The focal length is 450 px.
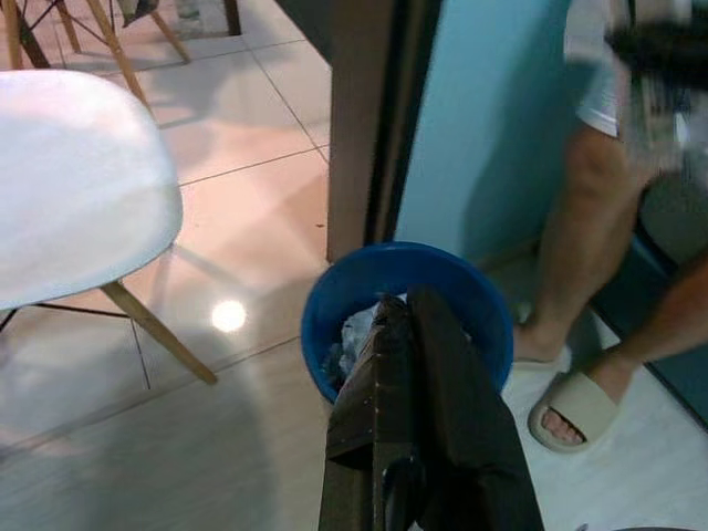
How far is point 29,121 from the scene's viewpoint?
63.2 centimetres

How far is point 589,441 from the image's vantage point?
0.791 metres

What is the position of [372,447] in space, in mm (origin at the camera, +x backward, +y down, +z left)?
(-63, 25, -2)

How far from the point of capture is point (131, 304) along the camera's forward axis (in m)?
0.608

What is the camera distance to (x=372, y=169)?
25.96 inches

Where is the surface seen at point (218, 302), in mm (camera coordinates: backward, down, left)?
(-948, 78, 298)

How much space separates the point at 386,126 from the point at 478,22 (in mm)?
161

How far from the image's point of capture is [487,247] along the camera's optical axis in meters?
0.946

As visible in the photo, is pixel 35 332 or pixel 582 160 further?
pixel 35 332

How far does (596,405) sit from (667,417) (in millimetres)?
183

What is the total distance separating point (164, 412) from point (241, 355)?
0.169 m

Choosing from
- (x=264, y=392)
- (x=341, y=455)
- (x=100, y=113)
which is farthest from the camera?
(x=264, y=392)

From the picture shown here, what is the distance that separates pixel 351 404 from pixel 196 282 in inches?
37.90

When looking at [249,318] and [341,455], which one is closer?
[341,455]

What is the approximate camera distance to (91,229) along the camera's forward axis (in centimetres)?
53.7

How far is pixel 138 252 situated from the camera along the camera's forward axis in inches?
20.90

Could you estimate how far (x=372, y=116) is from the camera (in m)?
0.602
